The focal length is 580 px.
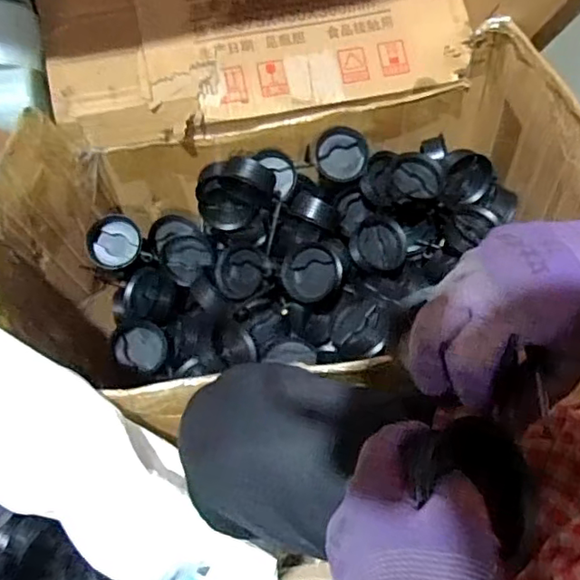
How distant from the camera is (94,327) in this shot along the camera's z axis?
80.3 centimetres

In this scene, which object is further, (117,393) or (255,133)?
(255,133)

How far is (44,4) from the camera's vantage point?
0.75 metres

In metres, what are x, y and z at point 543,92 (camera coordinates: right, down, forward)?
(0.292, -0.227, 0.663)

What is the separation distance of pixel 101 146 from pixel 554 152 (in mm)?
557

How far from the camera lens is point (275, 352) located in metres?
0.70

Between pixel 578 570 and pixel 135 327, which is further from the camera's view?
pixel 135 327

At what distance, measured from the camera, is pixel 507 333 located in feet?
0.87

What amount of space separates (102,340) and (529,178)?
612 millimetres

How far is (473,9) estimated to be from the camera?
763mm

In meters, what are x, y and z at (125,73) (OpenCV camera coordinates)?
(-0.213, -0.279, 0.744)

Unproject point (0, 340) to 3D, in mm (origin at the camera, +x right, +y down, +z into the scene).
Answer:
(-226, 39, 450)

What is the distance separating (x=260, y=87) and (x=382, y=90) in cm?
16.3

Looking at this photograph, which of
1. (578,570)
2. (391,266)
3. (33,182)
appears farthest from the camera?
(391,266)

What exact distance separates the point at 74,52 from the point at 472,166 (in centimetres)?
54.9

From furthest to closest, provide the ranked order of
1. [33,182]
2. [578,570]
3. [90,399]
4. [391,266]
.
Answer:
[391,266] → [33,182] → [90,399] → [578,570]

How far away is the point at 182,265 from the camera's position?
81.0cm

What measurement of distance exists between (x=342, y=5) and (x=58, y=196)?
1.484ft

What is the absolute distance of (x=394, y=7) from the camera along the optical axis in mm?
777

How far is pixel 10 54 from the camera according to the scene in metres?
0.70

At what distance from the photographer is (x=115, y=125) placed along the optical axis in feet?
2.44

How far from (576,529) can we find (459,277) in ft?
0.50

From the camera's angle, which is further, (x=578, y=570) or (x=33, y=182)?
(x=33, y=182)
